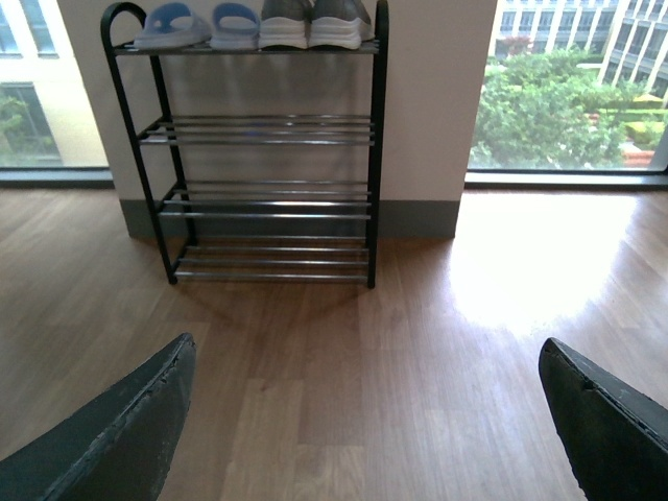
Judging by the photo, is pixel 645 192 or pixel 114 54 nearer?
pixel 114 54

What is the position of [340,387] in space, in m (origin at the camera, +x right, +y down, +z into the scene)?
(0.011, 0.229, 0.720)

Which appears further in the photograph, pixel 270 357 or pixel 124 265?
pixel 124 265

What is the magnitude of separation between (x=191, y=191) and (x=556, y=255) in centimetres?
94.0

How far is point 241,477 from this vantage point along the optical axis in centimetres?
59.2

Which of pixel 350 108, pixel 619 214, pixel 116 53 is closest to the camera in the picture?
pixel 116 53

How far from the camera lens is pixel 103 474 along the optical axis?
66 millimetres

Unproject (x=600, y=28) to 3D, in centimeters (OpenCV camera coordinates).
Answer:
(75.2, -64.1, 116.3)

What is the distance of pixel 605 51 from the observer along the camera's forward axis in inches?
46.98

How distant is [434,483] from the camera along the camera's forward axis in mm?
579

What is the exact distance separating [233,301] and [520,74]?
1.05m

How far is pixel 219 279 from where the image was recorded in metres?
0.99

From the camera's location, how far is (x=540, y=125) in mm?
1303

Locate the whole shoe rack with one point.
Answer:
(269,158)

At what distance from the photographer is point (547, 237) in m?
1.13

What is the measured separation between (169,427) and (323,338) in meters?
0.74

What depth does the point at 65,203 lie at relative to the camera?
134.9 centimetres

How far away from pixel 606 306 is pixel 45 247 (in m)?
1.40
